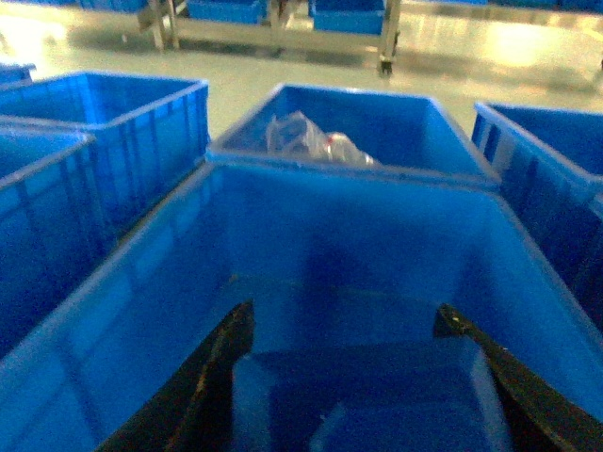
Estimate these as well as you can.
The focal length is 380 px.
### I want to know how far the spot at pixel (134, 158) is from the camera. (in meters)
0.596

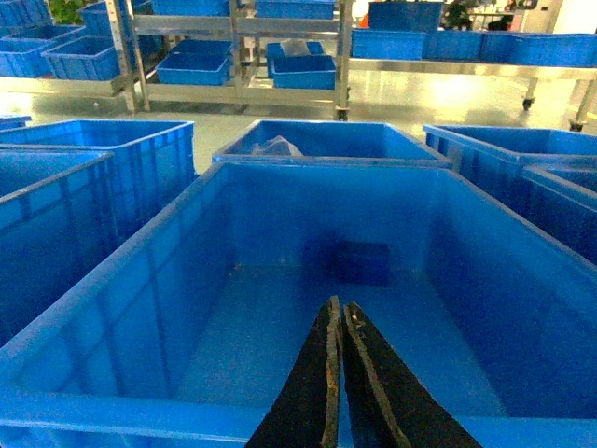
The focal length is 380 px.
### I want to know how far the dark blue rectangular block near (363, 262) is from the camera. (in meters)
0.502

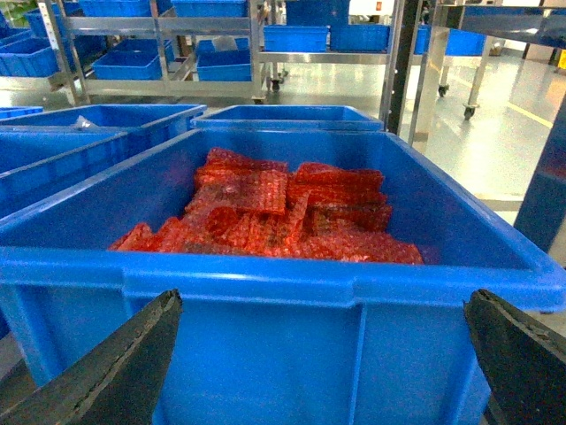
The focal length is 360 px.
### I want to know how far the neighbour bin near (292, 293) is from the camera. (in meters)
0.182

